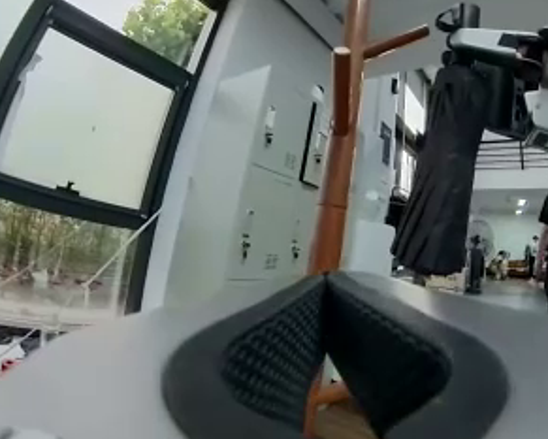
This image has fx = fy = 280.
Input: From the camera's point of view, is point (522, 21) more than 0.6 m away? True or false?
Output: true
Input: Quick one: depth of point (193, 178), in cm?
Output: 141.9 cm.
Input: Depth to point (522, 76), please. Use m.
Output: Maybe 0.204 m.
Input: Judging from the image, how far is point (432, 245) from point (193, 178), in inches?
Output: The distance is about 51.6 in.
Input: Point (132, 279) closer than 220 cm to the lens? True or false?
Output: true
